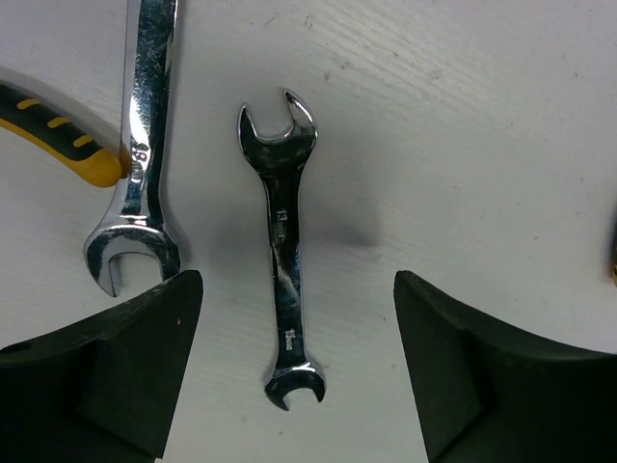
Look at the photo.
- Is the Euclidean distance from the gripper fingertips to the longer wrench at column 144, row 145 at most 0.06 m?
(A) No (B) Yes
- (A) No
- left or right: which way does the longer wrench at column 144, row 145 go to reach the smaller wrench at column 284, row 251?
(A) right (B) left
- (A) right
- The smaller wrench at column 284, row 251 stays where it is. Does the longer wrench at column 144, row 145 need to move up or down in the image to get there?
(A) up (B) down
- (B) down
